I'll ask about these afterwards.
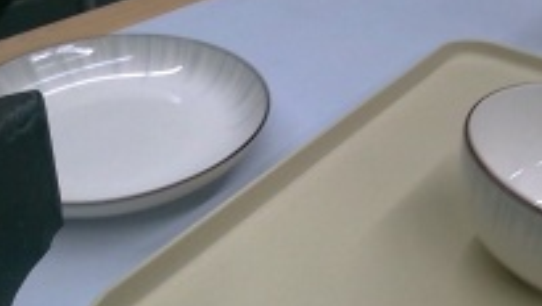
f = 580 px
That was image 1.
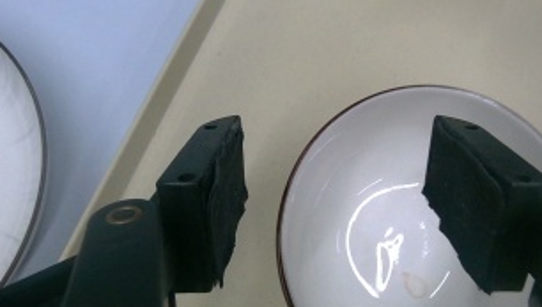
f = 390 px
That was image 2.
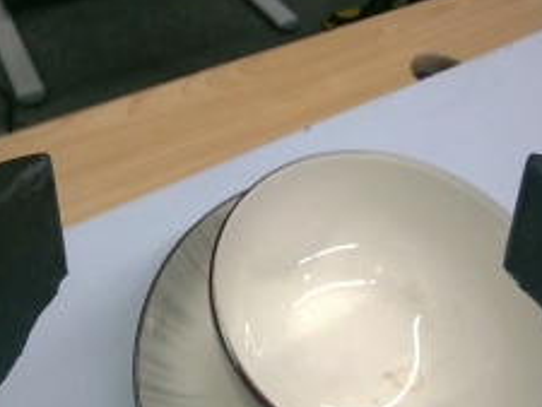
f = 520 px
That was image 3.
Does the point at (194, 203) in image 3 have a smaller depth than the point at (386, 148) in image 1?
Yep.
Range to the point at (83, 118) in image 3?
13.3 inches.
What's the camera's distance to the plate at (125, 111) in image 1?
14.7 inches.
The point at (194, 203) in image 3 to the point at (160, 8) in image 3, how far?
59.3 inches.
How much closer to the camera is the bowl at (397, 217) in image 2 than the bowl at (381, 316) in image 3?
1.9 inches.
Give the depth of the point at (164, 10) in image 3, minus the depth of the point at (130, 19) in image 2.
54.3 inches.
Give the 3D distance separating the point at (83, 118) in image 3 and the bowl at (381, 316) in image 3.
9.0 inches.
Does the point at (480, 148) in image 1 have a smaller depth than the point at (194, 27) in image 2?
Nope.
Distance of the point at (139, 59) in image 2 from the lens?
8.8 inches.
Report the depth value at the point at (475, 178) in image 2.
3.3 inches.
